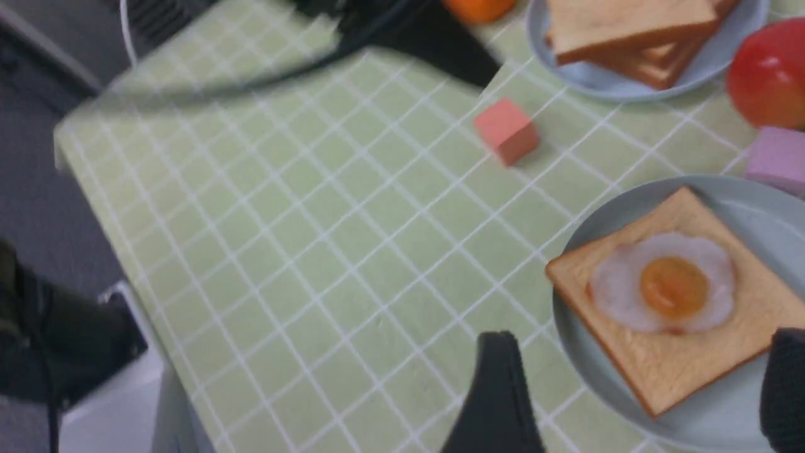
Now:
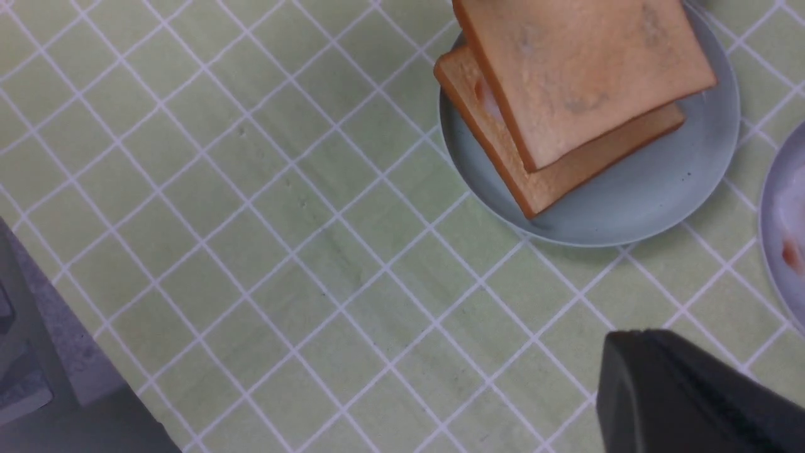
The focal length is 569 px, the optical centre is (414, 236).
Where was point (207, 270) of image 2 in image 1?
[340, 450]
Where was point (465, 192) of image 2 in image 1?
[581, 387]
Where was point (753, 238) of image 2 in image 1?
out of view
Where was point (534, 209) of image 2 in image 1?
[656, 409]
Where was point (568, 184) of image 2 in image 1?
[687, 386]
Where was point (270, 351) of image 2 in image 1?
out of view
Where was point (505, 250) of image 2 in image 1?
[626, 451]
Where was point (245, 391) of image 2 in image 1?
out of view
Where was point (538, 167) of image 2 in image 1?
[651, 369]
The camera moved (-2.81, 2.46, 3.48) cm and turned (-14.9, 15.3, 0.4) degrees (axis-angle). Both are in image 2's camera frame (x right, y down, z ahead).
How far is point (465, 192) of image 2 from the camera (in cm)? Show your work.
Match in image 1: (581, 387)
Lens distortion: small
Without the rotation = (581, 387) rotated by (14.9, -15.3, -0.4) degrees = (421, 231)
Shift in x = 421 − 465 = -44 px
Pixels from centre = 421 − 414 = 7 px
Depth = (focal length × move right − pixels from centre × move ahead) ÷ shift = (569 × (-2.81) − 7 × 3.48) ÷ (-44) = (-1598.89 − 24.36) ÷ (-44) = -1623.25 ÷ (-44) = 36.9 cm
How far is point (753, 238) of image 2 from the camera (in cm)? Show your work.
Match in image 1: out of view, so can't triangulate
Depth ≈ 36.0 cm
